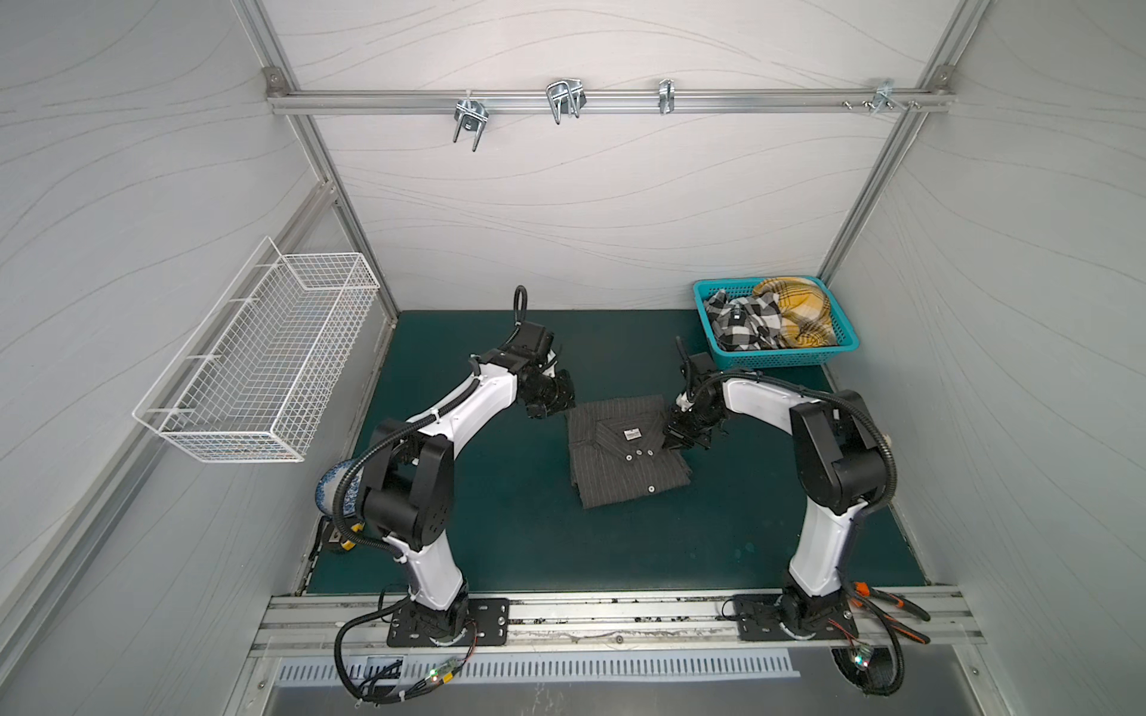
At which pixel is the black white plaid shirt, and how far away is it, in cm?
(752, 321), 109.1 cm
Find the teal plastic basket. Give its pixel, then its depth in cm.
(789, 321), 110.6 cm
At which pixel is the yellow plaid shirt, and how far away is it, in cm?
(806, 310), 109.3 cm
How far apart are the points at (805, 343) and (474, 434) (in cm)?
85.6
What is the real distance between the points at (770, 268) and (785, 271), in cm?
5.1
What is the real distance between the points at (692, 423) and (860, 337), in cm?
52.3
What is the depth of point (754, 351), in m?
1.063
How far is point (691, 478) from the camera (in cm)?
90.6
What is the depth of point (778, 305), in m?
1.124
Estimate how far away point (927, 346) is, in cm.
84.6
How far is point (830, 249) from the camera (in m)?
1.132
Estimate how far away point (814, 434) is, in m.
0.530
